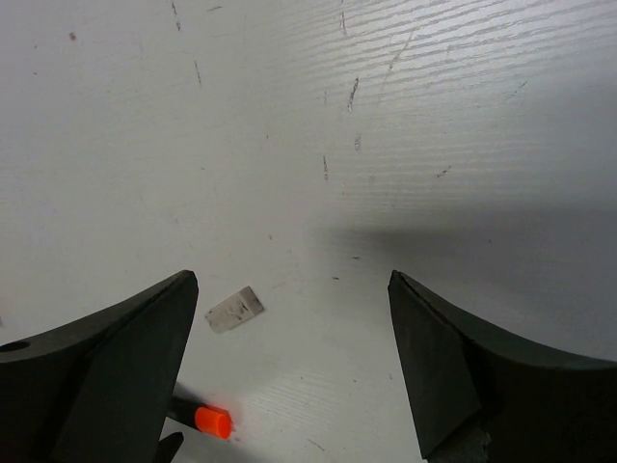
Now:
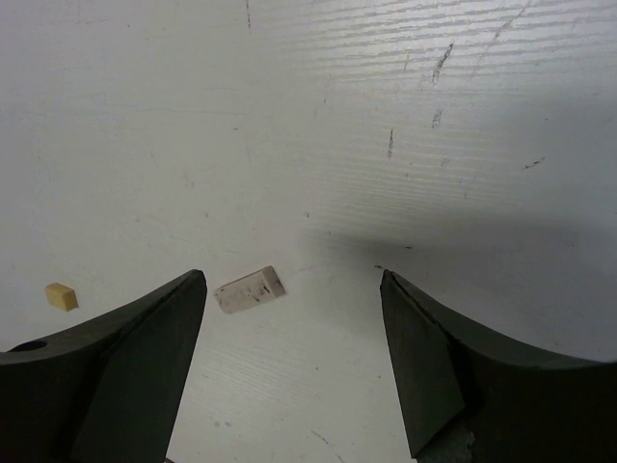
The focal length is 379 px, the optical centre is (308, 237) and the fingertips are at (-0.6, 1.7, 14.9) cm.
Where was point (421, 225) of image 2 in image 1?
[364, 236]
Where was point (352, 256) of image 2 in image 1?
[312, 270]
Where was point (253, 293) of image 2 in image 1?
[235, 312]
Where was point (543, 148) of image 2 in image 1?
[447, 158]
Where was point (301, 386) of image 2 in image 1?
[291, 396]
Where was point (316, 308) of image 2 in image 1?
[291, 321]
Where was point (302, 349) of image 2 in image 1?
[286, 361]
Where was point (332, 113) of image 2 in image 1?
[274, 146]
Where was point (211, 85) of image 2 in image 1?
[178, 133]
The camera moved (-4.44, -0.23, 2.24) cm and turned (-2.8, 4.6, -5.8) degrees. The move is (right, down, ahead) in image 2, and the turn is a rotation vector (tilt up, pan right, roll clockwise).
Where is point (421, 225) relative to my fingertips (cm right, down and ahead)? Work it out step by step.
Match in image 1: (364, 236)
Lens distortion: small
Without the rotation = (364, 236) rotated by (2.8, -4.6, 5.8) degrees = (334, 222)
Shift in x = 334 − 421 = -87 px
Pixels from centre = 334 − 308 = 26 px
Depth = (focal length × move right − pixels from centre × move ahead) ÷ shift = (379 × (-4.44) − 26 × 2.24) ÷ (-87) = (-1682.76 − 58.24) ÷ (-87) = -1741 ÷ (-87) = 20.0 cm
Right of the camera = (x − centre x) × depth ÷ focal length = (421 − 308) × 20.0 ÷ 379 = 6.0 cm
Down from the camera = (y − centre y) × depth ÷ focal length = (225 − 237) × 20.0 ÷ 379 = -0.6 cm
Offset = (right, down, depth) − fingertips = (6.0, -0.6, 20.0) − (-0.6, 1.7, 14.9) = (6.6, -2.3, 5.1) cm
Would the fingertips close on that exact spot? no
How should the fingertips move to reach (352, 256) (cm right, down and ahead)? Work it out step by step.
Match in image 1: (312, 270)
Lens distortion: small
Without the rotation = (312, 270) rotated by (2.8, -4.6, 5.8) degrees = (279, 250)
Shift in x = 279 − 352 = -73 px
Pixels from centre = 279 − 308 = -29 px
Depth = (focal length × move right − pixels from centre × move ahead) ÷ shift = (379 × (-4.44) − (-29) × 2.24) ÷ (-73) = (-1682.76 − (-64.96)) ÷ (-73) = -1617.8 ÷ (-73) = 22.2 cm
Right of the camera = (x − centre x) × depth ÷ focal length = (352 − 308) × 22.2 ÷ 379 = 2.6 cm
Down from the camera = (y − centre y) × depth ÷ focal length = (256 − 237) × 22.2 ÷ 379 = 1.1 cm
Offset = (right, down, depth) − fingertips = (2.6, 1.1, 22.2) − (-0.6, 1.7, 14.9) = (3.2, -0.6, 7.3) cm
Would the fingertips close on that exact spot? no
